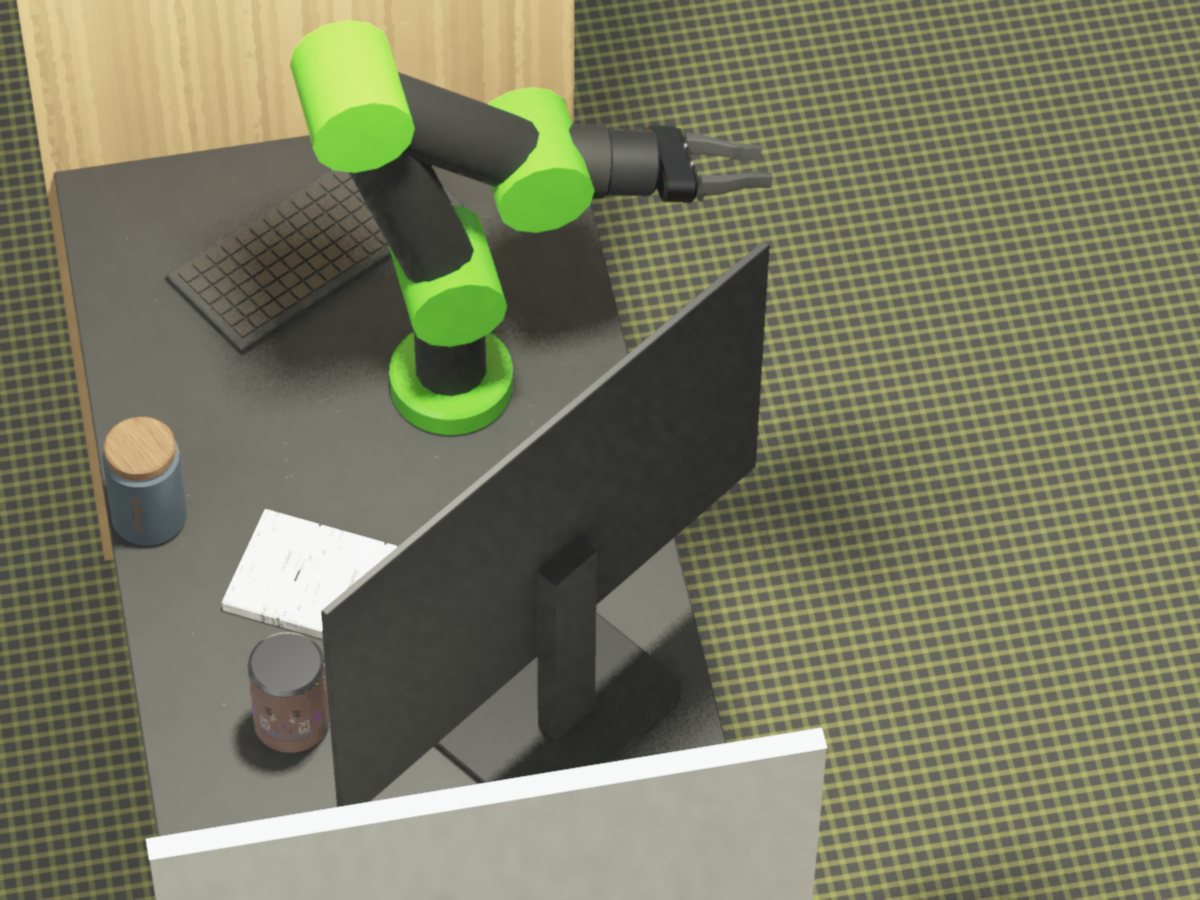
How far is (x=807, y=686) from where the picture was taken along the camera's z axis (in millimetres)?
5047

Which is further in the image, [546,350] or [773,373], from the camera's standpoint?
[773,373]

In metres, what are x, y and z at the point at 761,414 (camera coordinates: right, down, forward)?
(0.202, -0.044, 5.282)

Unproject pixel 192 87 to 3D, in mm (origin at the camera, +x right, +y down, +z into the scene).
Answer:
(-433, -385, 4482)

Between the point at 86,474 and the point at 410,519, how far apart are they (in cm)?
103.8

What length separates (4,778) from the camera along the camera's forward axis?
496.4 centimetres

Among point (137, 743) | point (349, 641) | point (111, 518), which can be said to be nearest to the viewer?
point (349, 641)

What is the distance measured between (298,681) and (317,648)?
4.2cm

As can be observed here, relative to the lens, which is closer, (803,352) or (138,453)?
(138,453)

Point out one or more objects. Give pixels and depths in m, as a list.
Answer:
- jar [144,481]: 4.173 m
- monitor [537,563]: 3.905 m

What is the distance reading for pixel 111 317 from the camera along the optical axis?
443.3 centimetres

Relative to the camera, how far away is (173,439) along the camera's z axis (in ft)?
13.728

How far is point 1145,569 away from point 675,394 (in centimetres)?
138.3

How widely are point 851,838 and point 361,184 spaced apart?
49.04 inches

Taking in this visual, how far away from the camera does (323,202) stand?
177.31 inches

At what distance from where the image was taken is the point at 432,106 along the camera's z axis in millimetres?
4004

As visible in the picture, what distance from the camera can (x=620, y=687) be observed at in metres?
4.155

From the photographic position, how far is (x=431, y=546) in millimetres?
3713
